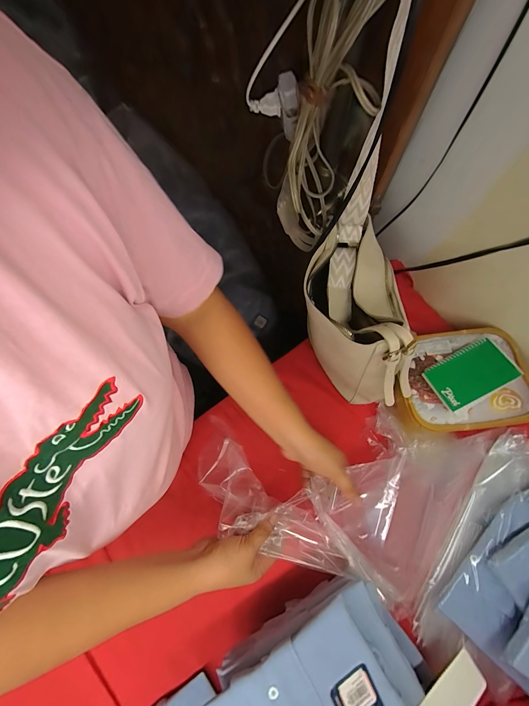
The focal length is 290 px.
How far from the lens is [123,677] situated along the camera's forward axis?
0.402 meters

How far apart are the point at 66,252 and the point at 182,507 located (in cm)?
45.5

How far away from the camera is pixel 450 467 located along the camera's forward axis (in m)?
0.459

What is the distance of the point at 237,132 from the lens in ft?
2.188

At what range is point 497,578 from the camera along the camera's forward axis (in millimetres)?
383

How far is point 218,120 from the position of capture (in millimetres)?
677

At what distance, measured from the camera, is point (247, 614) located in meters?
0.427

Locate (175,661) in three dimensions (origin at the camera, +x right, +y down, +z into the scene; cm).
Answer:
(-14.0, 48.7, 40.5)

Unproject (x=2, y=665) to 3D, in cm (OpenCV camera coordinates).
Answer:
(-23.6, 28.3, 23.3)

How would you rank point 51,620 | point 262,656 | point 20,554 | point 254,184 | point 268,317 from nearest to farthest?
point 20,554 < point 51,620 < point 262,656 < point 254,184 < point 268,317

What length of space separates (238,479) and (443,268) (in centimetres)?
52.1

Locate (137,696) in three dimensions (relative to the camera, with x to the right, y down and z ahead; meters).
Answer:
(-0.195, 0.529, 0.390)

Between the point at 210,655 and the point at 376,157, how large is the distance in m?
0.742

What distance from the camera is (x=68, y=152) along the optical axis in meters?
0.180

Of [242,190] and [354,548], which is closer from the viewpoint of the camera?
[354,548]

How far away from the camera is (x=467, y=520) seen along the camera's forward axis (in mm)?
442

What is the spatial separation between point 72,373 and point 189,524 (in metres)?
0.400

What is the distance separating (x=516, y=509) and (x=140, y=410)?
0.568 metres

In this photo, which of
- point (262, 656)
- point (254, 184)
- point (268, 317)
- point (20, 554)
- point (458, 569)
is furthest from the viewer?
point (268, 317)

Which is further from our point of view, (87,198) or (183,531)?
(183,531)

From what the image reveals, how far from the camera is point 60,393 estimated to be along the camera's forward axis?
19.2 cm

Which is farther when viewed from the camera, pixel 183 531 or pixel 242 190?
pixel 242 190

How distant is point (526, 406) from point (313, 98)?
51.4 cm
